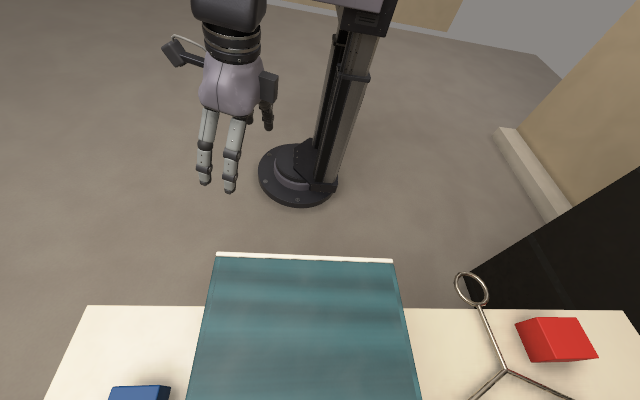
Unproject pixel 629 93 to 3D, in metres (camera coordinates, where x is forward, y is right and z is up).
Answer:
(1.515, 1.750, 0.602)

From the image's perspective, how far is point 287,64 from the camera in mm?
2403

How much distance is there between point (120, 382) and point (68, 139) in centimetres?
173.5

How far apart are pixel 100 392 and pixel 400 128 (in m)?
2.163

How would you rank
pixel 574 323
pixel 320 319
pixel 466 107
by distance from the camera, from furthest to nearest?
pixel 466 107, pixel 574 323, pixel 320 319

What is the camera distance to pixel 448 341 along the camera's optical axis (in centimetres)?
43.8

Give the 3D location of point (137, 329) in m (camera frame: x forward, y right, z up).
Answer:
(0.374, -0.255, -0.181)

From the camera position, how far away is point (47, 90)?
5.561 feet

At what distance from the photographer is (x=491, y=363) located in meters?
0.429

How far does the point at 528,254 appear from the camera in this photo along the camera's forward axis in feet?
3.486

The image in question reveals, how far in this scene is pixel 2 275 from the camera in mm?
1056

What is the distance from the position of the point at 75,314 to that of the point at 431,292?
4.986ft

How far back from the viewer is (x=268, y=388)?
222 mm

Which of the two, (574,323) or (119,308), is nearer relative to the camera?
(119,308)

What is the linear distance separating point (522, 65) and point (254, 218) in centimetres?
397.4

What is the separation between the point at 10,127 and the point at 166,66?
100.9 centimetres

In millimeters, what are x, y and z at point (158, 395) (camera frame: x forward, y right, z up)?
(301, -181, -220)

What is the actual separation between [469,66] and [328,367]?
373.5 centimetres

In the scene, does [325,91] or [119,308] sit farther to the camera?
[325,91]

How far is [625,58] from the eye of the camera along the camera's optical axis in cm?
154.4

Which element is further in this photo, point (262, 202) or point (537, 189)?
point (537, 189)

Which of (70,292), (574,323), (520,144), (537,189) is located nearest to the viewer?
(574,323)

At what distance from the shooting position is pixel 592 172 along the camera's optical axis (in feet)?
5.459
